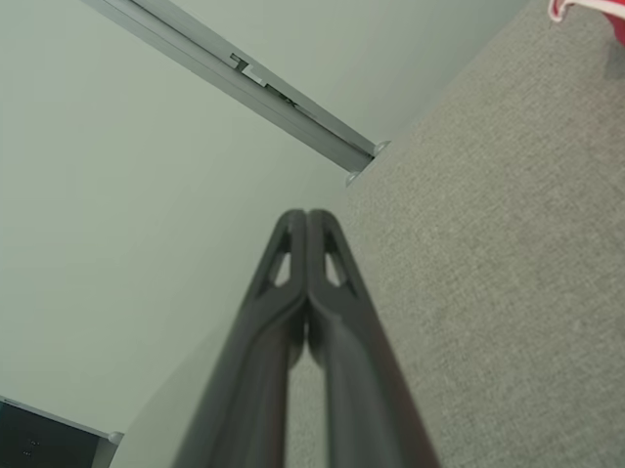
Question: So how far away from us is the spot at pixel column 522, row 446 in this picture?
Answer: approx. 18.6 cm

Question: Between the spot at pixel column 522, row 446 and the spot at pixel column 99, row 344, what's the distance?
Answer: approx. 105.0 cm

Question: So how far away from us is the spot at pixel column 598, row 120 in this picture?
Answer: approx. 22.6 cm

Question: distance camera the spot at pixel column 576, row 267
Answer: approx. 20.0 cm

